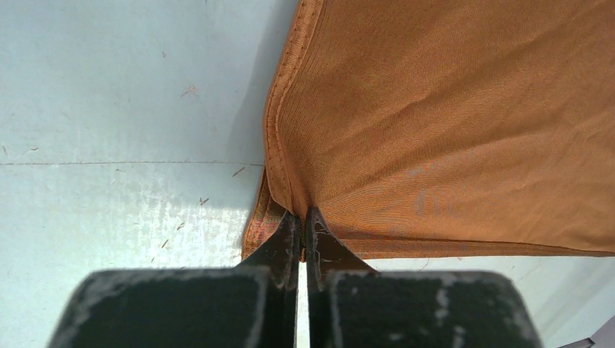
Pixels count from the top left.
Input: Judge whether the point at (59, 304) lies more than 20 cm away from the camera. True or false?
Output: false
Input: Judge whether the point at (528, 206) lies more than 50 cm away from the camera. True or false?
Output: false
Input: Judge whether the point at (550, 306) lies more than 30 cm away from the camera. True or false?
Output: true
